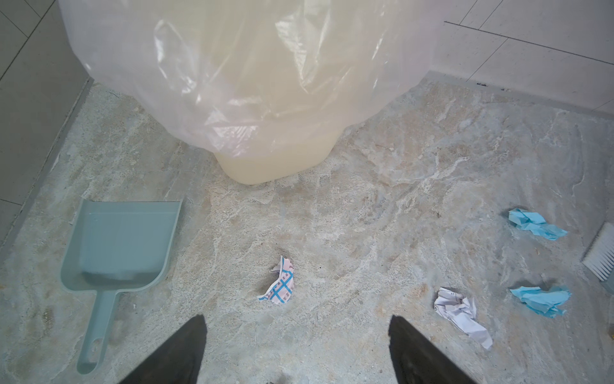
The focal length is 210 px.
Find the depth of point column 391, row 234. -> 33.6 centimetres
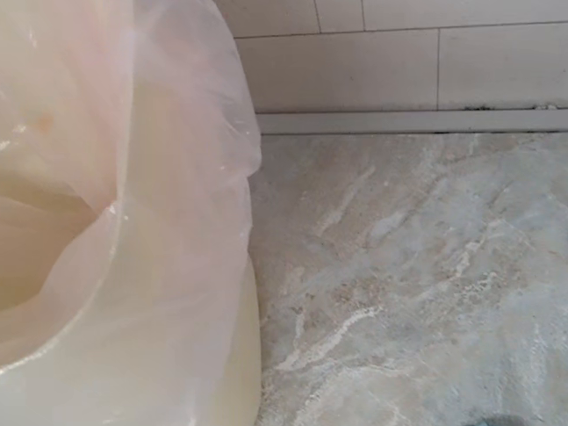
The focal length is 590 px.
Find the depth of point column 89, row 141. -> 37.9 centimetres
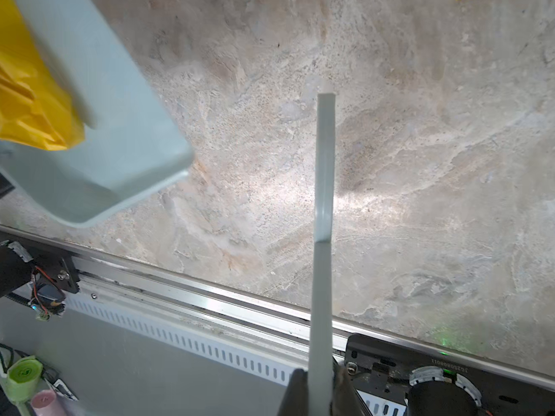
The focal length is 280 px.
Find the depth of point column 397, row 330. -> 26.8 centimetres
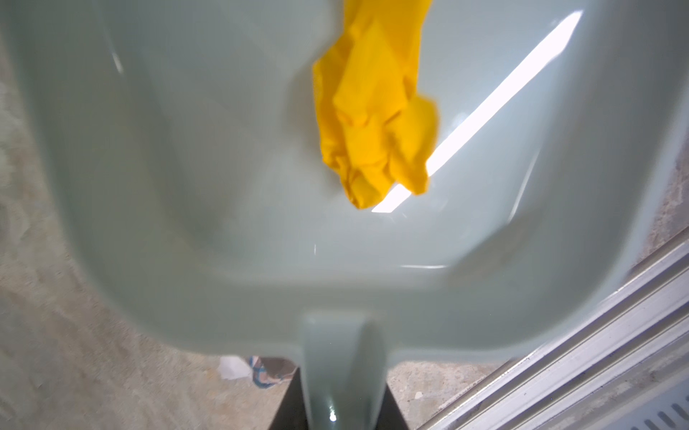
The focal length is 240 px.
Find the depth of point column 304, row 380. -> 8.3 centimetres
